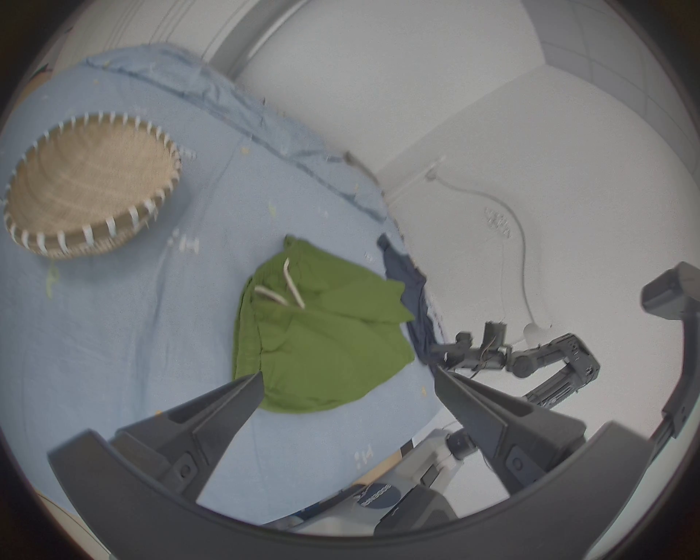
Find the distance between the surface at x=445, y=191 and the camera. I'd estimate 1116 millimetres.
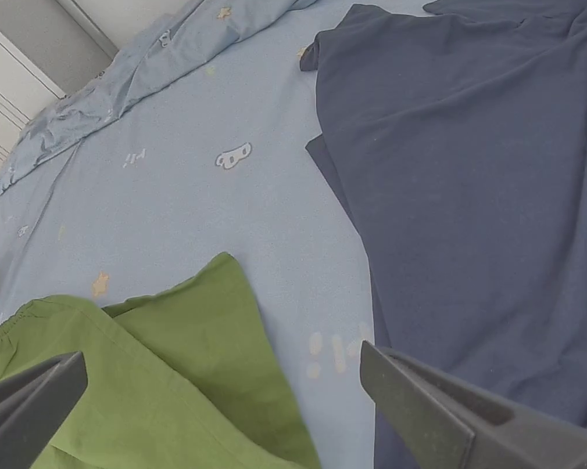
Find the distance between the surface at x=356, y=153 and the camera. I'd estimate 274 millimetres.
